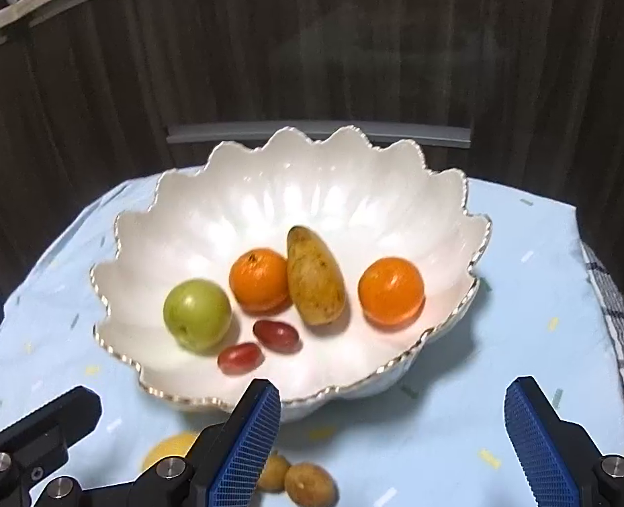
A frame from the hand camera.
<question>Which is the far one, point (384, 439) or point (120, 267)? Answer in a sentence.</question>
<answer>Point (120, 267) sits farther back.</answer>
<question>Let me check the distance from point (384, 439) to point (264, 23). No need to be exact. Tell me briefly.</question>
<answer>61 centimetres</answer>
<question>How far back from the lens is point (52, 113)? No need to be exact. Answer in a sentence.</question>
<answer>Its depth is about 82 centimetres.</answer>
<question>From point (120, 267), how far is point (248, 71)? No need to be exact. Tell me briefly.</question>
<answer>Looks like 47 centimetres.</answer>
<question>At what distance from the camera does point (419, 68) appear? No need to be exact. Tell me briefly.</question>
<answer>Roughly 57 centimetres.</answer>
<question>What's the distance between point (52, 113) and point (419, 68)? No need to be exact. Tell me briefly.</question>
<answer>Straight line: 84 centimetres.</answer>
